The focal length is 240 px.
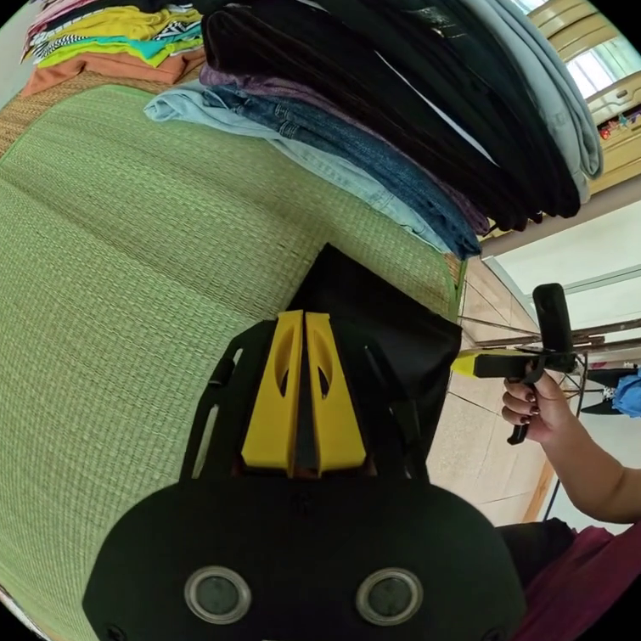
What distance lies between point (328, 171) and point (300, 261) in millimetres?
156

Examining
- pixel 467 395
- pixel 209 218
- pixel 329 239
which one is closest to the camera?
pixel 209 218

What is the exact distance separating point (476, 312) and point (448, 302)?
1.50 meters

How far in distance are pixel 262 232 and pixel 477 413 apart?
76.77 inches

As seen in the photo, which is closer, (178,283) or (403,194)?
(178,283)

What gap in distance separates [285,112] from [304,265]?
0.710ft

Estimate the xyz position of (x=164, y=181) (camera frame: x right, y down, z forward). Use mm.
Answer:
(-211, -193, 248)

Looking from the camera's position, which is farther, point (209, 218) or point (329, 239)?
point (329, 239)

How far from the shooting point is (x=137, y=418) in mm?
207

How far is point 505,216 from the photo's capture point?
0.926 feet

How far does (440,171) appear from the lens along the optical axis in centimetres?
27.1

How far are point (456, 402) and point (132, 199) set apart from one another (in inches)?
71.50

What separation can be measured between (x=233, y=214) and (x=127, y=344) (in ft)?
0.68

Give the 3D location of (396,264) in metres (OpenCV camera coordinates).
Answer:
(0.122, -0.090, 0.366)

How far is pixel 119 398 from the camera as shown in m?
0.20

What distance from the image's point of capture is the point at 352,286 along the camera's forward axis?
321mm

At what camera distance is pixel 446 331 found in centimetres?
37.1

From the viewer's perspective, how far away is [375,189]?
1.089 ft

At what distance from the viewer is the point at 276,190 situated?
308 mm

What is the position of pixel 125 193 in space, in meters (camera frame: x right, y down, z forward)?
(-0.262, -0.174, 0.226)

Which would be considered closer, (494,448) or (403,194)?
(403,194)

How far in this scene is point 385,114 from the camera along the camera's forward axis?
216mm

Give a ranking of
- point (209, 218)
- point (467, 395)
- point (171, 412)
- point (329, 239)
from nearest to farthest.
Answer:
point (171, 412) < point (209, 218) < point (329, 239) < point (467, 395)
